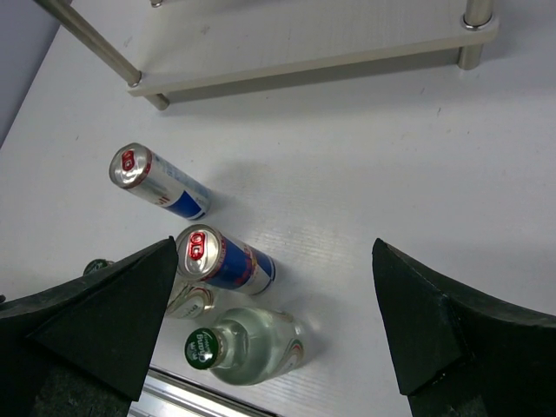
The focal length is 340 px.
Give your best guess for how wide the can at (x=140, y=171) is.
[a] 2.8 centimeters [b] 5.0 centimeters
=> b
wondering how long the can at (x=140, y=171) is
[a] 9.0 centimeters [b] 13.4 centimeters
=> b
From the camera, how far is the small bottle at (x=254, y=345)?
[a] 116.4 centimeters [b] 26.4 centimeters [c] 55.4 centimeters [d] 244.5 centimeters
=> b
